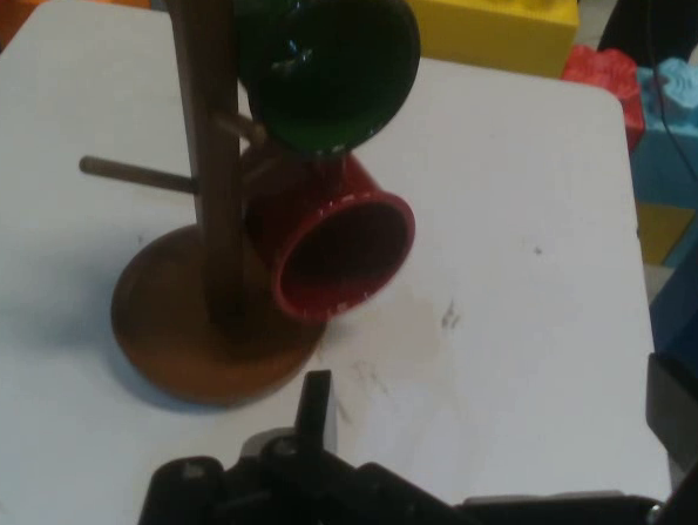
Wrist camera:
Give the depth of the post located at (211,159) relative to the camera. I need it in inches. Format: JSON

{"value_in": 14.4}

how far pixel (61,340) from the post located at (211,159)
I need it in inches. Format: JSON

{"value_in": 7.9}

Distance of pixel (692,219) relative to pixel (344,282), in inches? Format: JSON

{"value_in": 35.3}

